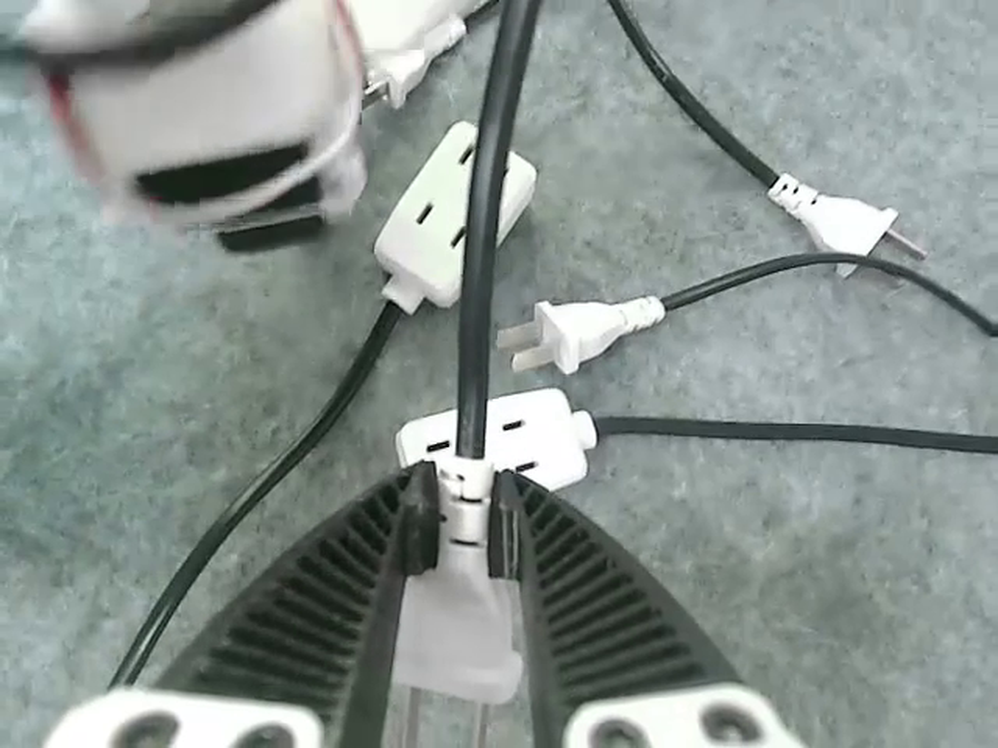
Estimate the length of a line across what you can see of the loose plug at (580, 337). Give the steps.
True size ≈ 1.9 cm
Edges: (579, 302), (582, 362)
Size in the image = √((582 - 579)² + (362 - 302)²) = 60 px
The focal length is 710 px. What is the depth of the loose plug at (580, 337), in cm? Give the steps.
Distance = focal length × true size / size in the image = 710 × 1.9 / 60 = 22.5 cm
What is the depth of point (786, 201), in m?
0.245
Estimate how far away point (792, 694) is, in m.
0.210
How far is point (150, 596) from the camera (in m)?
0.200
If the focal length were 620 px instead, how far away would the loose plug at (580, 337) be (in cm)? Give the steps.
Distance = focal length × true size / size in the image = 620 × 1.9 / 60 = 19.6 cm
